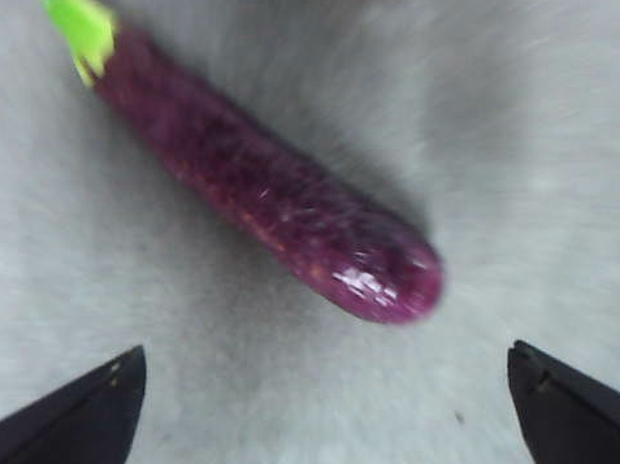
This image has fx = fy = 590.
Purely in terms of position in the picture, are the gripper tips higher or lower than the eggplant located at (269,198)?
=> lower
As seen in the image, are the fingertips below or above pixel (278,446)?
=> above
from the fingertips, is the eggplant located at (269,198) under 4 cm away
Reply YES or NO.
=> NO
